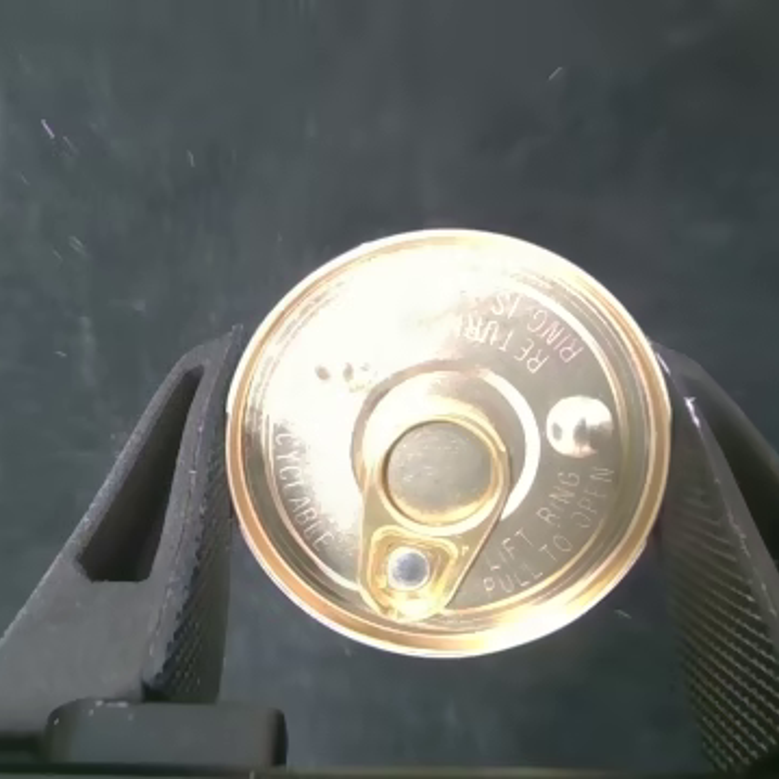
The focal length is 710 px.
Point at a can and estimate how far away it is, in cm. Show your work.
Position in the image: (443, 471)
Edge pixels: (226, 443), (667, 443)
Span in the image = 667 - 226 = 441 px
Physical span ≈ 6.6 cm
Depth = focal length · physical span / span in the image = 710 · 6.6 / 441 = 10.6 cm
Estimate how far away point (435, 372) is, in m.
0.102
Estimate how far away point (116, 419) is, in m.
0.156
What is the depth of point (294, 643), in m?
0.166
